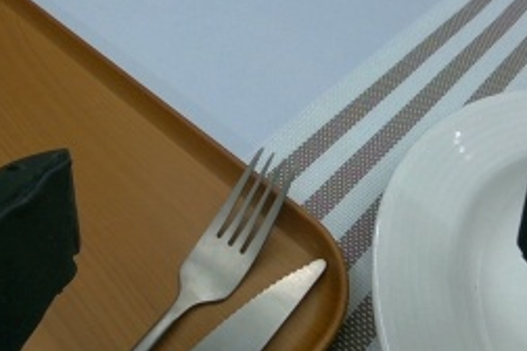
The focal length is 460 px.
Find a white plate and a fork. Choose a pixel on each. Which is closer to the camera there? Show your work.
White plate: at (479, 326), depth ≈ 15.3 cm
Fork: at (216, 266), depth ≈ 17.6 cm
Comparison: 15.3 < 17.6
Closer to the camera: white plate
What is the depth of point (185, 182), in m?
0.206
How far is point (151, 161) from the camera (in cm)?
21.4
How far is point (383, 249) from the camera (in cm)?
15.0
